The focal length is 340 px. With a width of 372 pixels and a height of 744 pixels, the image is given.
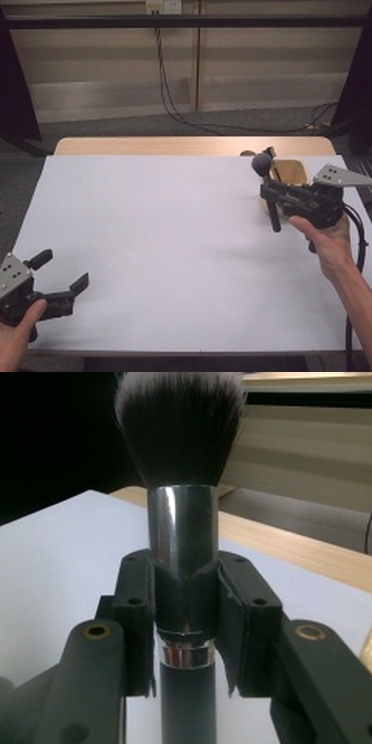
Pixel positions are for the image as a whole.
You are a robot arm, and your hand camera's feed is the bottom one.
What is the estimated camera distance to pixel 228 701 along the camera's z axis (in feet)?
0.831

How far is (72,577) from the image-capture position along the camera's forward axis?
0.397 m

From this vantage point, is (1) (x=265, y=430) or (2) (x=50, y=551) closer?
(2) (x=50, y=551)

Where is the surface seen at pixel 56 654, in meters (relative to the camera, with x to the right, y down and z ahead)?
(-0.117, 0.088, 0.295)

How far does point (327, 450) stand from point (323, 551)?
3.551 ft

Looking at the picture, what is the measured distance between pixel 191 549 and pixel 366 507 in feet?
4.932

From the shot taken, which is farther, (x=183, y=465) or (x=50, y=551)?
(x=50, y=551)

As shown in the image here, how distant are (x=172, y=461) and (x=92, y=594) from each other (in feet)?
1.041

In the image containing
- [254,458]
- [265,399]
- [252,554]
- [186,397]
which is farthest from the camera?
[254,458]

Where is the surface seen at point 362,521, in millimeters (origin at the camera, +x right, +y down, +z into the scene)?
(707, -148, 1434)

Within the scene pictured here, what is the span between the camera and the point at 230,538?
19.43 inches

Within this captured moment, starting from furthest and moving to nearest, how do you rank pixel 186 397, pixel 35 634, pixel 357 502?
pixel 357 502 > pixel 35 634 > pixel 186 397

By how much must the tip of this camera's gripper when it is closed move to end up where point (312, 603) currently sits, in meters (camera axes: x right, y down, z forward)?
(0.124, 0.038, 0.227)

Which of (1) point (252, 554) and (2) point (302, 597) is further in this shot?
(1) point (252, 554)

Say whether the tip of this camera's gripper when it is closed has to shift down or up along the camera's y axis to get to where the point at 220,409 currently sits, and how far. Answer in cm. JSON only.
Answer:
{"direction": "up", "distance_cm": 3.9}

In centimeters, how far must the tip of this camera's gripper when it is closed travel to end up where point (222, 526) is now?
42.4

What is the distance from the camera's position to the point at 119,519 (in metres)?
0.524

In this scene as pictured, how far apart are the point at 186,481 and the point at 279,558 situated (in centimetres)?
38.3

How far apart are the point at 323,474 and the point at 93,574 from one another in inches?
50.46

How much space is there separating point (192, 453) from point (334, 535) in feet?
5.233

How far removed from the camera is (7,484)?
101.6cm

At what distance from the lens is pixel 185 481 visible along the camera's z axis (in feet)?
0.246

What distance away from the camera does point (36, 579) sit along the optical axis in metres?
0.399

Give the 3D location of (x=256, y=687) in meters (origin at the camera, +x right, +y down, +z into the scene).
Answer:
(0.015, 0.029, 0.076)

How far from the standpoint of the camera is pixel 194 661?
0.083m

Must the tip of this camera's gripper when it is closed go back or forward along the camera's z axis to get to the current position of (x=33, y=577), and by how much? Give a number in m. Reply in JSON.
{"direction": "forward", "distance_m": 0.289}

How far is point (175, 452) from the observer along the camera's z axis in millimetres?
74
